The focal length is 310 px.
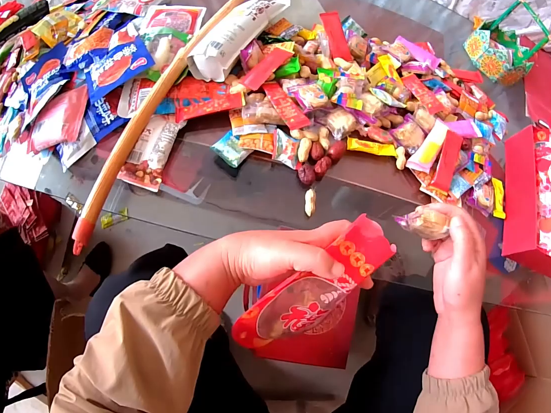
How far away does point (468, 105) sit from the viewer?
50.7cm

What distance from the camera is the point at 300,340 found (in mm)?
554

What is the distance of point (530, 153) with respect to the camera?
0.415 metres

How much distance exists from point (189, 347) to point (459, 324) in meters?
0.282

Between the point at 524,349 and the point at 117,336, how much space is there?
103.3 centimetres

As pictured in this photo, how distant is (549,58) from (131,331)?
1.250 m

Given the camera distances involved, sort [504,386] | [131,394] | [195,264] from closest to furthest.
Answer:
[131,394] → [195,264] → [504,386]

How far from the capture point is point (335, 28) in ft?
1.570

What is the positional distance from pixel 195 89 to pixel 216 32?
97 mm

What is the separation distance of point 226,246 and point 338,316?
15.22 inches

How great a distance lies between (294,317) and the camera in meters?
0.312

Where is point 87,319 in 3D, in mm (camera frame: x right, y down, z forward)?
(-243, 128, 315)

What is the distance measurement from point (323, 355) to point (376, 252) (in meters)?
0.378

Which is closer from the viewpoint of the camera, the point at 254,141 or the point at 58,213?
the point at 254,141

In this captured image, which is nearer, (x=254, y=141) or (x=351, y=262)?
(x=351, y=262)

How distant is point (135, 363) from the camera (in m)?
0.232

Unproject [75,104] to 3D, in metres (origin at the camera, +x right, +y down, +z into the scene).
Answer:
(-0.343, -0.179, 0.420)

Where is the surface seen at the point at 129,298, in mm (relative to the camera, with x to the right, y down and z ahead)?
(-143, 81, 263)

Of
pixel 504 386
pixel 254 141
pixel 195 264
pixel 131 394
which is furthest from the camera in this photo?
pixel 504 386

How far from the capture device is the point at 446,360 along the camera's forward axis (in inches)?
11.10

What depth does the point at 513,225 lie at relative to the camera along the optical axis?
41.9cm

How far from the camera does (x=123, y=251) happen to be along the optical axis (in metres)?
0.873

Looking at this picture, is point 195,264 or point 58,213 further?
point 58,213
